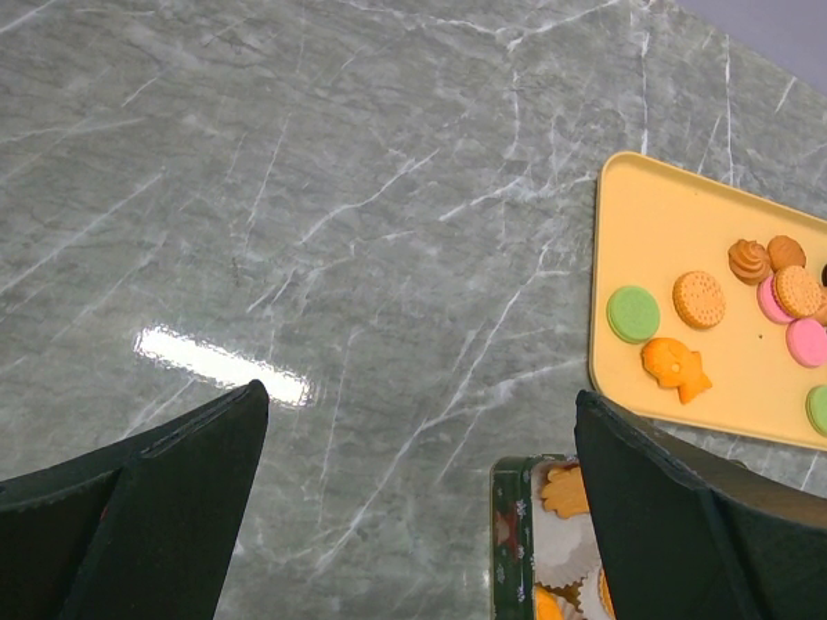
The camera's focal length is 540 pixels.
(1) Is it untrue that the orange cookie at column 699, row 298 is not left of the tan cookie at column 563, row 494?
A: yes
B: no
Solution: B
(2) Horizontally in the camera view, the space between the orange cookie at column 699, row 298 and the tan cookie at column 563, row 494 lies on which side of the tan cookie at column 563, row 494, left or right?
A: left
B: right
Solution: B
(3) Cropping slivers off the image's upper edge, which object is lost sooner, the orange cookie at column 699, row 298 or the tan cookie at column 563, row 494?
A: the orange cookie
B: the tan cookie
Solution: A
(4) If the photo is cropped starting at the upper edge, would the tan cookie at column 563, row 494 be removed before the orange cookie at column 699, row 298?
A: no
B: yes
Solution: A
